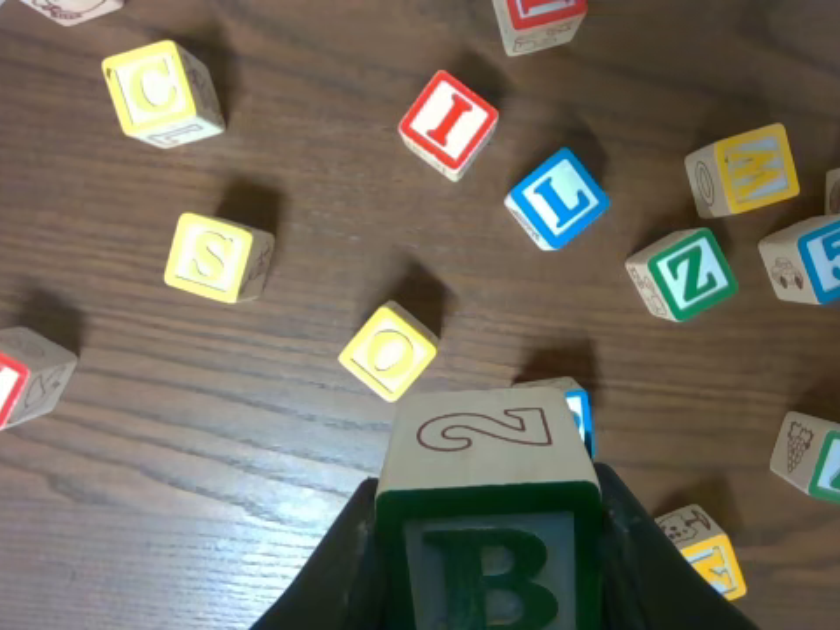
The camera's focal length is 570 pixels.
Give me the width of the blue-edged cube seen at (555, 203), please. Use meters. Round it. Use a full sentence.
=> Width-wise, the blue-edged cube seen at (555, 203) comes in at 0.03m.
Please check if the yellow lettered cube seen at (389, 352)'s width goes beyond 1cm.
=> Yes.
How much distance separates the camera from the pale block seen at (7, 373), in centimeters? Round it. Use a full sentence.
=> Measured from the camera, the pale block seen at (7, 373) is 23cm away.
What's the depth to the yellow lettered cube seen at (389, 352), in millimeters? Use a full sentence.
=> In this image, the depth of the yellow lettered cube seen at (389, 352) is roughly 228mm.
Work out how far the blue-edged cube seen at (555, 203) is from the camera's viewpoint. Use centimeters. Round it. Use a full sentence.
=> The depth of the blue-edged cube seen at (555, 203) is 23cm.
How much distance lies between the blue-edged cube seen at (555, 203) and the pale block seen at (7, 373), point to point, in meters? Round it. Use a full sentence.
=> distance from the blue-edged cube seen at (555, 203) to the pale block seen at (7, 373) is roughly 0.23m
